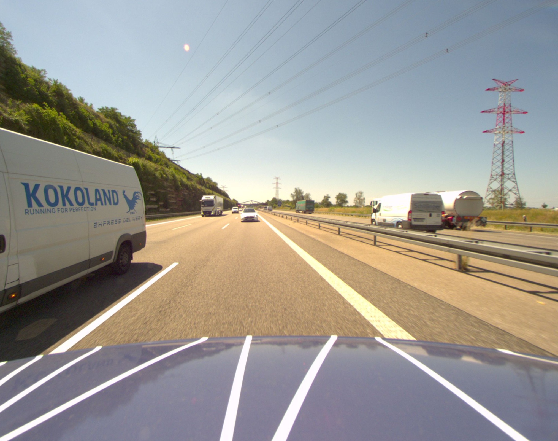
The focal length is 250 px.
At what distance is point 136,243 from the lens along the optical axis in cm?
622

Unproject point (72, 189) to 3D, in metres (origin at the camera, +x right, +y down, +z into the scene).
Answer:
(-3.62, -0.53, 3.94)

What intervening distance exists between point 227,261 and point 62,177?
4.90m

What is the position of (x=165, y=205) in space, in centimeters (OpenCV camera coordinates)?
(-2223, -284, 4604)

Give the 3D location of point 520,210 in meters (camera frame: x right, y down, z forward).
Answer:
(25.19, -1.11, 29.96)

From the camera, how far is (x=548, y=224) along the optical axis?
2465cm

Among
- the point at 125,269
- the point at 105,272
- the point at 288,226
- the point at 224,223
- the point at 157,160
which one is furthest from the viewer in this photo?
the point at 157,160

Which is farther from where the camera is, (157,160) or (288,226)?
(157,160)

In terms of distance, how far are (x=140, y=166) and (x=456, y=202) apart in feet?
125

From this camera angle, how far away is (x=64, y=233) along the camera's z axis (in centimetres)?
370

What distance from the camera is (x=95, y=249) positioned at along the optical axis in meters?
4.48

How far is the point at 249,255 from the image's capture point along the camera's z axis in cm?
868

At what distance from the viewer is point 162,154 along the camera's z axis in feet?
215

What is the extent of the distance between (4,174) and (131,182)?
353cm

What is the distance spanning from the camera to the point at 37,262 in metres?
3.18

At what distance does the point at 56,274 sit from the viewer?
11.6 feet

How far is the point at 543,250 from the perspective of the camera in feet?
38.4

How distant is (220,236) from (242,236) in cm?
143

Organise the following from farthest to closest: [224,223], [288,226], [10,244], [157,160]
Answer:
[157,160], [224,223], [288,226], [10,244]

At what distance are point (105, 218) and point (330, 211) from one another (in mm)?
70419

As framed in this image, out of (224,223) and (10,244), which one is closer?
(10,244)

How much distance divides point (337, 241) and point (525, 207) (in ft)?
100.0

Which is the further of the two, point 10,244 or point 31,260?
point 31,260
